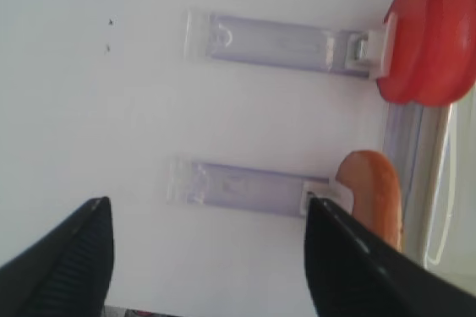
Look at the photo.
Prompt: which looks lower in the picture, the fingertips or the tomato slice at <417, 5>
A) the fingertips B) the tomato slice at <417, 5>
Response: A)

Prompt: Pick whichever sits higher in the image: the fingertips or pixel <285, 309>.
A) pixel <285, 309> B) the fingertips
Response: B)

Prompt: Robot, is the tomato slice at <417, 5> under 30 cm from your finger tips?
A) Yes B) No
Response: A)

